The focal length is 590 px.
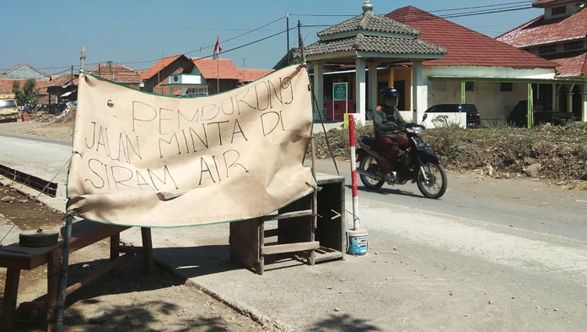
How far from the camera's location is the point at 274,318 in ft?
15.2

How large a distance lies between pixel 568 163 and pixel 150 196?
1071 centimetres

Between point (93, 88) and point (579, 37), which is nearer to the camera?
point (93, 88)

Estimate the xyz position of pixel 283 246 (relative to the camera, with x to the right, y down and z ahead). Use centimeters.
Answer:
(-10, 79, 576)

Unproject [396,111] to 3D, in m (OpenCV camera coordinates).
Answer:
(1.89, -0.99, 10.76)

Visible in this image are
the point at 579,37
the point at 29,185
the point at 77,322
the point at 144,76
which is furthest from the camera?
the point at 144,76

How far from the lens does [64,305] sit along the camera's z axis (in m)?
4.61

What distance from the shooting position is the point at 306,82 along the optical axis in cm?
596

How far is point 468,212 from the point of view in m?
9.45

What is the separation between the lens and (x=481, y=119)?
33.0 m

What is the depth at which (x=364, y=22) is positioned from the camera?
89.8 feet

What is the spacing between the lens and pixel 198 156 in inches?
213

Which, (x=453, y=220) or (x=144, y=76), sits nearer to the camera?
(x=453, y=220)

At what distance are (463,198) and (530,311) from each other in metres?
6.35

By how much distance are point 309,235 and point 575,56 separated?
137 feet

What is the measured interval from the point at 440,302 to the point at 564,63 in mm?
41062

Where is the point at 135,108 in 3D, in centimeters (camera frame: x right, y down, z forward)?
(-142, -51, 528)

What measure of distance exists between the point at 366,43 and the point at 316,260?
2105 cm

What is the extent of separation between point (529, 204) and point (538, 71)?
2994 cm

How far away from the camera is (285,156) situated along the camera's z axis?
5758 millimetres

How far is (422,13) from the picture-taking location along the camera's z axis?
37.5 meters

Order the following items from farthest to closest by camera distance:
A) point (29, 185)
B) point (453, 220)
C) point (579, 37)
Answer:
point (579, 37)
point (29, 185)
point (453, 220)

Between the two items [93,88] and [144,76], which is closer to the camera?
[93,88]
